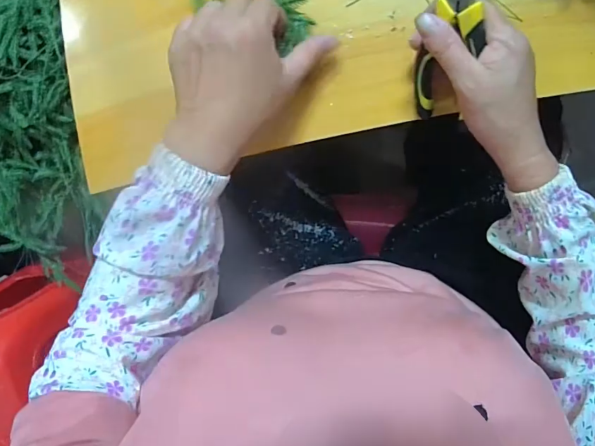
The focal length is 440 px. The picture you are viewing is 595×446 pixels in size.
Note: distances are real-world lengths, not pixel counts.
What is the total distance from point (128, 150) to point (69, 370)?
0.660 feet

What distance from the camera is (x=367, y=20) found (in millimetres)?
312

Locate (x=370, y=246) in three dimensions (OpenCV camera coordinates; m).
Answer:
(0.086, 0.028, 0.509)

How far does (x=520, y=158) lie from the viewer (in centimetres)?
24.9

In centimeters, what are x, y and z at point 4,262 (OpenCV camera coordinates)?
(-54.7, 7.8, 67.9)

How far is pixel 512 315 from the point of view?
0.342 metres

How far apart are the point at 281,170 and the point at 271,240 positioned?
7.1 cm

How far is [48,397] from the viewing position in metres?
0.226

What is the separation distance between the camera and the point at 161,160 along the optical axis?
0.273 meters

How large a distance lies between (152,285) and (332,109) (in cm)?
18.7

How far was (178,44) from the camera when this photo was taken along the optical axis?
27.1 centimetres

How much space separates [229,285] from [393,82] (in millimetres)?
235

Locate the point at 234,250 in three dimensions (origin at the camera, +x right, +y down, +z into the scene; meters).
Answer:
(-0.059, 0.026, 0.408)

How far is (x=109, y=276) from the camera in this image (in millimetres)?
284

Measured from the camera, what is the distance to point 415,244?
43.6 cm

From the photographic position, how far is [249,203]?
0.418 meters
